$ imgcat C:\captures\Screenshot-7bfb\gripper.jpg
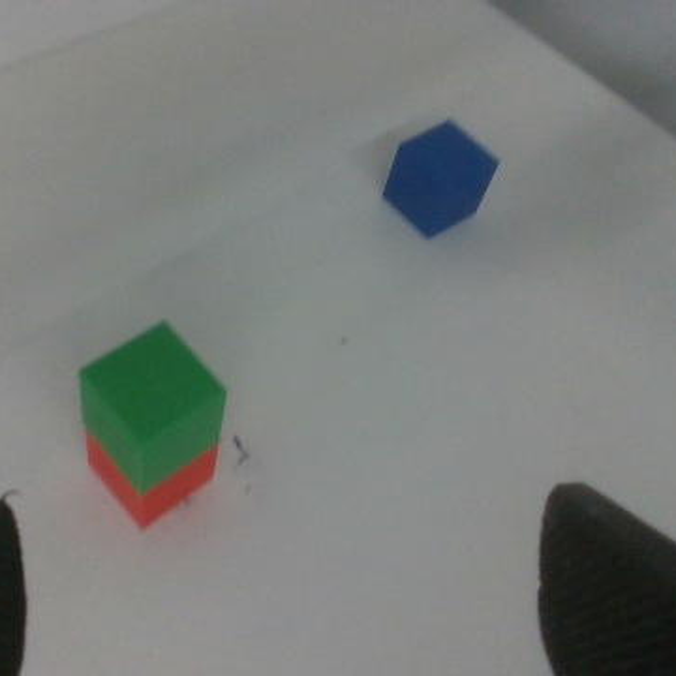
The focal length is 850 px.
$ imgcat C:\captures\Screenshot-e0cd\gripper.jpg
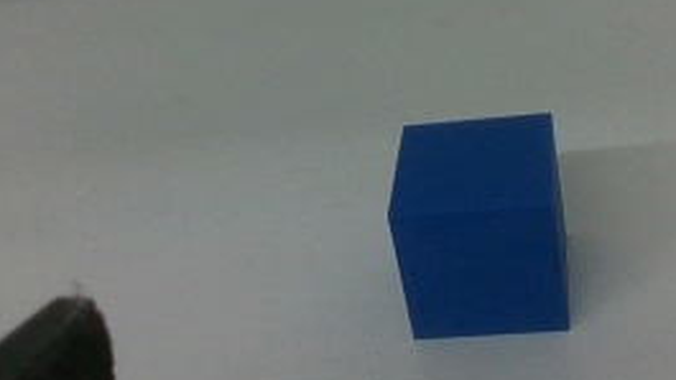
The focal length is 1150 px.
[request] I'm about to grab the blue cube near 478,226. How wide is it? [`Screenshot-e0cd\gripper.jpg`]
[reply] Around 0.050 metres, I'd say.
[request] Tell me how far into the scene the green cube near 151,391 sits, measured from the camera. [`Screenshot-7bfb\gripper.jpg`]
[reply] About 0.402 metres from the camera.
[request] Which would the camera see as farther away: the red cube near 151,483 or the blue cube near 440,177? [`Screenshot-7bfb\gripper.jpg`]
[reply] Farther: the blue cube
